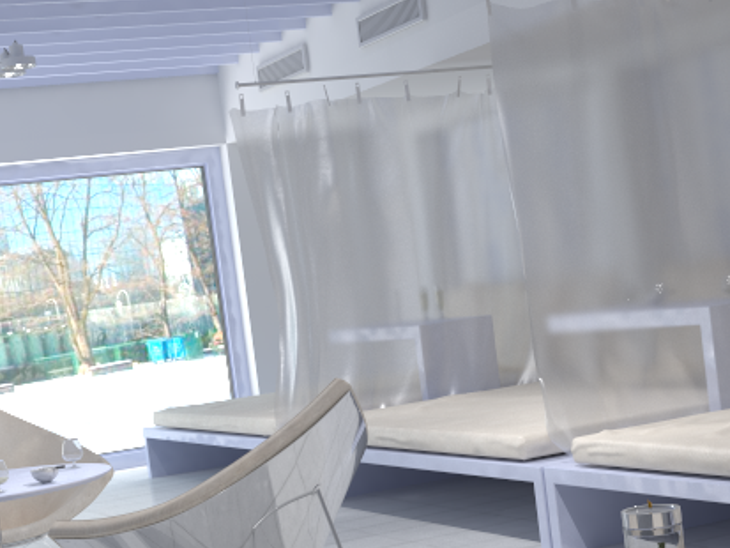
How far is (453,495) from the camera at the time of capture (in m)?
6.97

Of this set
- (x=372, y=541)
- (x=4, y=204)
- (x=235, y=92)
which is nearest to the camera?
(x=372, y=541)

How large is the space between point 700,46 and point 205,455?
4.68 metres

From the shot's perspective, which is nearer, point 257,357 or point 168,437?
point 168,437

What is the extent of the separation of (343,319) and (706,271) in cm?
223

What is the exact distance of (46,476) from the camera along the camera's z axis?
4485 millimetres

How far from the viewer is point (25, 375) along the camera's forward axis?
11.4 meters

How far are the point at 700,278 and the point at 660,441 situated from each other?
1014 mm

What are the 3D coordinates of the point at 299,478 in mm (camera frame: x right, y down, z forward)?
(-170, 531, 4052)

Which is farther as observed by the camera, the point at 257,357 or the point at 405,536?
the point at 257,357

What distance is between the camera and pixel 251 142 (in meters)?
7.32

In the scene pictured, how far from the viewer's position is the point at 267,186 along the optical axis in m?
7.34

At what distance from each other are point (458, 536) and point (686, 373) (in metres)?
1.05

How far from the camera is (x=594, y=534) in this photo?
532 cm

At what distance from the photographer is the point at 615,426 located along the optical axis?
5.46 metres

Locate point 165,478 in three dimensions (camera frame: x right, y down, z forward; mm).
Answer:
(-1177, 1202, 9135)

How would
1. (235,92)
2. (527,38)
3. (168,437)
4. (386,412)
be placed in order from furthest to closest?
(235,92)
(168,437)
(386,412)
(527,38)

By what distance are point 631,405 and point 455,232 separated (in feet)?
7.89

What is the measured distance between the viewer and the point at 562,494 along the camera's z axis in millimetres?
5274

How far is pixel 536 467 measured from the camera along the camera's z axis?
5330 mm

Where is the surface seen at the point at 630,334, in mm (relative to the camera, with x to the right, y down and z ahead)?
(913, 214, 5467)

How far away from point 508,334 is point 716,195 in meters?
2.32
